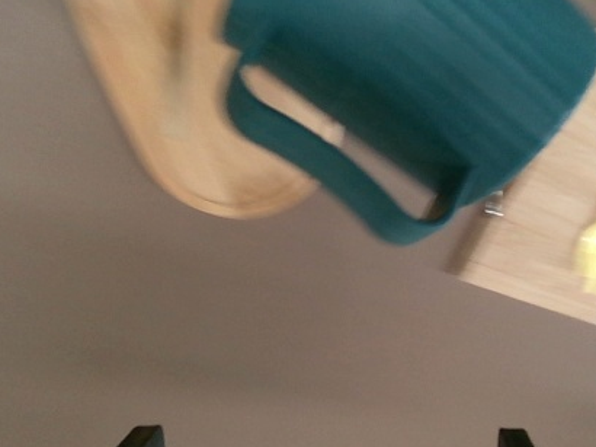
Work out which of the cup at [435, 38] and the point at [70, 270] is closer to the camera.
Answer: the cup at [435, 38]
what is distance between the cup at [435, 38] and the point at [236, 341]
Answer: 0.360 meters
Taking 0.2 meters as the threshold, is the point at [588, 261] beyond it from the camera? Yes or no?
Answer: yes
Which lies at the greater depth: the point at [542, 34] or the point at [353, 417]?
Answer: the point at [353, 417]
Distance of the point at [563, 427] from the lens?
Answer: 0.642 meters
